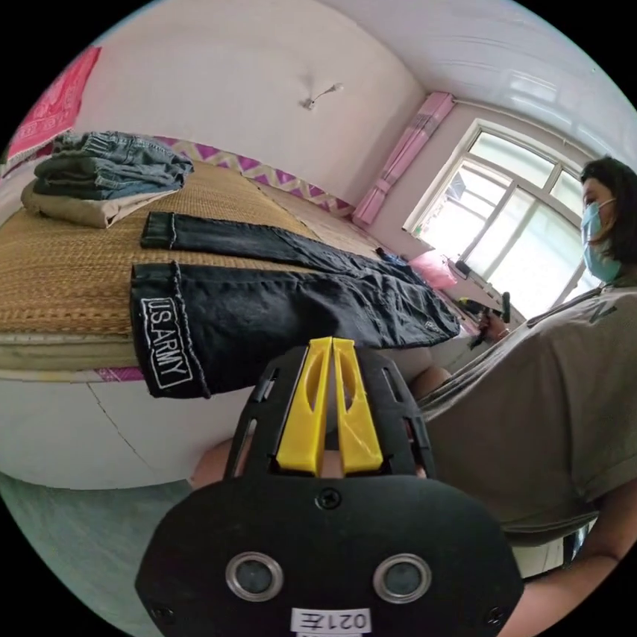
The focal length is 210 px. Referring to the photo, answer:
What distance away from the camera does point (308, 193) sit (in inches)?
77.76

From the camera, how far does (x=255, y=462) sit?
0.06 m

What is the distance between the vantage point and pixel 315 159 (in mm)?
1756

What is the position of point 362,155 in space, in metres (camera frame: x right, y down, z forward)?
(0.434, -1.786, 1.893)

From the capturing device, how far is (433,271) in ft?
4.21

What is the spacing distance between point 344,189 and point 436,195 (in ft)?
3.24

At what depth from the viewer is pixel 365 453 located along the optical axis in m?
0.06

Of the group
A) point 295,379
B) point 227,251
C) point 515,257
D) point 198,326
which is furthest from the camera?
point 515,257

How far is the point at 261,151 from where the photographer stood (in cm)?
148.4

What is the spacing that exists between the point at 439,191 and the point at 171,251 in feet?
7.88

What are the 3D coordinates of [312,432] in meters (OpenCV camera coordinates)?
(-0.003, 0.040, 0.068)

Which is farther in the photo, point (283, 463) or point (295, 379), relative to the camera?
point (295, 379)

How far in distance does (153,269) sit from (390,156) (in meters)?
2.56

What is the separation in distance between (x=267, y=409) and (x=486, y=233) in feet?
7.36

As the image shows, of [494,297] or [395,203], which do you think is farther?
[395,203]

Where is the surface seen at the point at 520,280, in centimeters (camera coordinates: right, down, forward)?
(171.6, -37.8, 127.8)

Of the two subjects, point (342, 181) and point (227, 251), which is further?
point (342, 181)

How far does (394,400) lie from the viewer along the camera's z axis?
0.251 feet

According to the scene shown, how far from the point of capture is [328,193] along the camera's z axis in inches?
81.78

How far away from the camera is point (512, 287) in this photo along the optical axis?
133.2 centimetres

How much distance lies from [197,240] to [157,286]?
0.415 feet

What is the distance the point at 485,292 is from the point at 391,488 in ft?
6.43

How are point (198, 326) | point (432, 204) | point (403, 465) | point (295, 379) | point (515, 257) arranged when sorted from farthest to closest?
point (432, 204) → point (515, 257) → point (198, 326) → point (295, 379) → point (403, 465)
